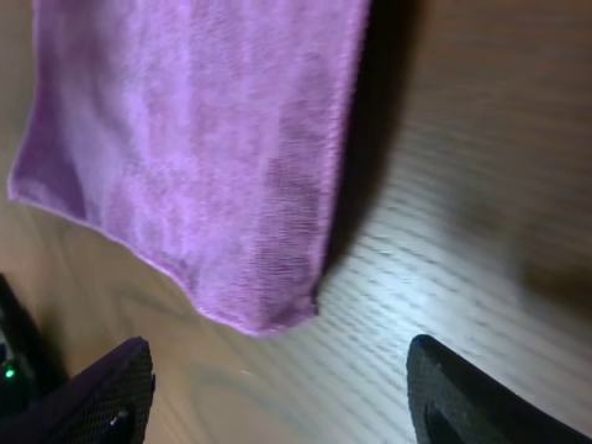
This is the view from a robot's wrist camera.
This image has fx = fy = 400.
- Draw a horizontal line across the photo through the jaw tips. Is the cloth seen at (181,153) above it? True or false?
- True.
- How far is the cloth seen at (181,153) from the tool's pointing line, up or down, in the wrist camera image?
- 1.8 cm up.
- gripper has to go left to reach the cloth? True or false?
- True.
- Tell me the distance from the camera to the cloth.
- 20.3 cm.
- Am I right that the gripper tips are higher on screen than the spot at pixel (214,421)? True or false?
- True.
